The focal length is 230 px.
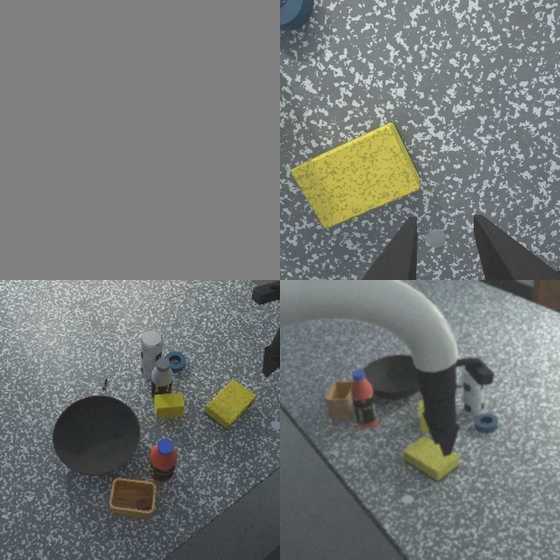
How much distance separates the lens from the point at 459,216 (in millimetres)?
271

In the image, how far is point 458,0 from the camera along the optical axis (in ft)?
0.739

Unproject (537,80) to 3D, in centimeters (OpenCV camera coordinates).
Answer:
(12.2, -6.2, 23.8)

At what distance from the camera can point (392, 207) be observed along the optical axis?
27.2cm

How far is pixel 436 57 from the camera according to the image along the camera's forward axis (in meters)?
0.237

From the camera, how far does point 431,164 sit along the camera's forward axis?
260 mm

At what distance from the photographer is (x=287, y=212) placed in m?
0.277

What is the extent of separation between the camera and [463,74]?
9.41 inches

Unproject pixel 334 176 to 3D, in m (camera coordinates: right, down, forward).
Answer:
(-0.084, 0.036, 0.229)

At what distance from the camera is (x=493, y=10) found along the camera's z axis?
22.6cm

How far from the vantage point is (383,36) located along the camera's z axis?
0.768ft

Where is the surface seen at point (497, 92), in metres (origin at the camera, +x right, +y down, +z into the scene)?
(0.081, -0.050, 0.241)
